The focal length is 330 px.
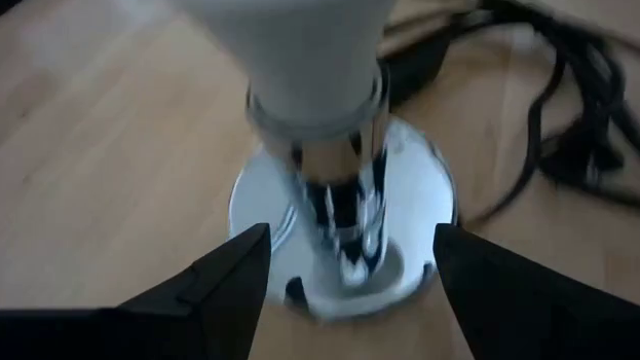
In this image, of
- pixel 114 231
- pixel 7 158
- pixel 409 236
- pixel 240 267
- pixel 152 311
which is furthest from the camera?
pixel 7 158

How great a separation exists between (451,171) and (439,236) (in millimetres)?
71

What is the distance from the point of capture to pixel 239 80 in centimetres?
22.6

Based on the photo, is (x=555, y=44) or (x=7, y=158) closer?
(x=555, y=44)

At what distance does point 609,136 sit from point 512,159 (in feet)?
0.159

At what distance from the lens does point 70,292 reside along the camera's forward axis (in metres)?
0.156

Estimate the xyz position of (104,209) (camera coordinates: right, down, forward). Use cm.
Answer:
(-11.8, 1.6, 18.1)

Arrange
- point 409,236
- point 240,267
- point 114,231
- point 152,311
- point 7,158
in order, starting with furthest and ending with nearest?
point 7,158
point 114,231
point 409,236
point 240,267
point 152,311

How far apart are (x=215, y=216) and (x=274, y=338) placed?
2.66 inches

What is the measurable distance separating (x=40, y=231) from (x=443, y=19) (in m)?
0.279

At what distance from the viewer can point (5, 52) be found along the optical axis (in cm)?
29.0

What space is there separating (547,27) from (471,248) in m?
0.172

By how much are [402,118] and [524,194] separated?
0.073 metres

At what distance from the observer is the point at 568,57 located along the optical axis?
0.180 m

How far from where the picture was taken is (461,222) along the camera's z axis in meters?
0.149

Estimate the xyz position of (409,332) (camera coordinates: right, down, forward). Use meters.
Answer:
(0.034, 0.059, 0.128)

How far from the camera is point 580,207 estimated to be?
5.73 inches

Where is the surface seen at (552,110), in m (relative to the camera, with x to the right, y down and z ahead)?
(0.125, -0.037, 0.177)

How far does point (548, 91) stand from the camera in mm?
183

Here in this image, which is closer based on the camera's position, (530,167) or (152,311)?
(152,311)

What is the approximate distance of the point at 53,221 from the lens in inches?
7.10

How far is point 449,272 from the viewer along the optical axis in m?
0.096

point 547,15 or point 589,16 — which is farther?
point 589,16
